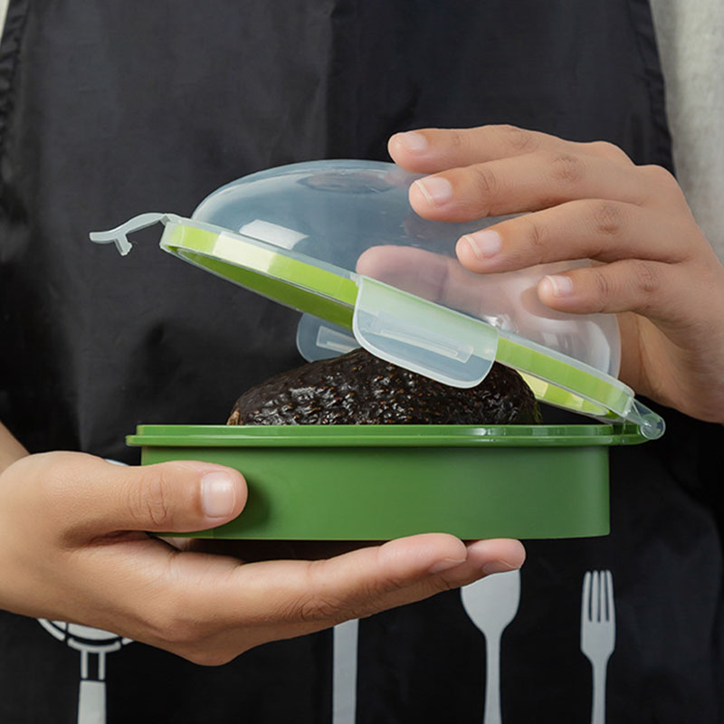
how far between the avocado at (382, 395) and the green container rim at (383, 434)
Report lengths in m. 0.053 meters.
Please tell me how long the avocado storage container is. Report lengths in m. 0.163 meters.
How wide is the avocado storage container, for grasping purposes? Report lengths in m. 0.112 meters.
